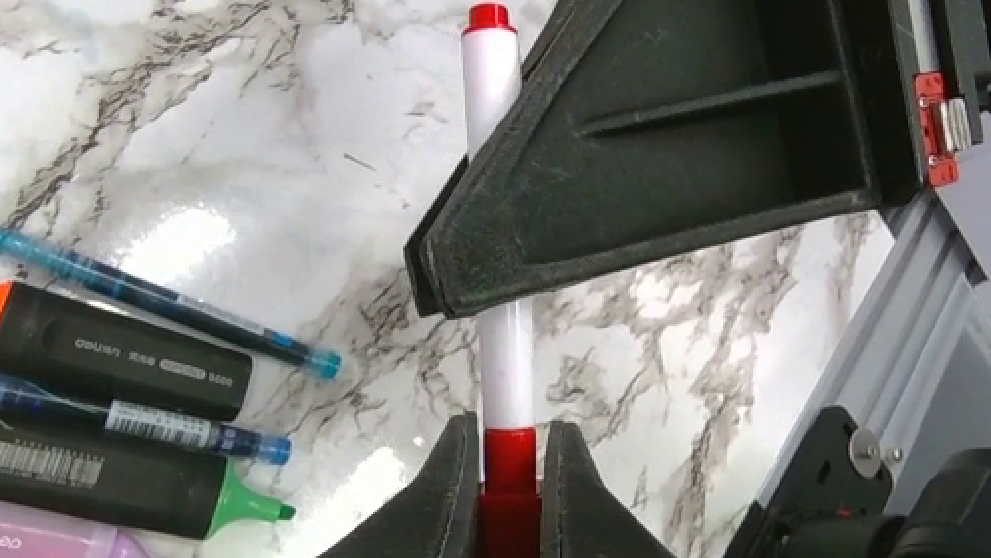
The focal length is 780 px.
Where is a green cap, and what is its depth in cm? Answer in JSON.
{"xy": [239, 503], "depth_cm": 25.3}
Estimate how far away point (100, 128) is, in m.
0.260
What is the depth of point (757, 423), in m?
0.424
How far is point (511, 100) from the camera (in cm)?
12.6
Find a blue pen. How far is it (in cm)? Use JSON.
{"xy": [62, 263], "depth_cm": 24.0}
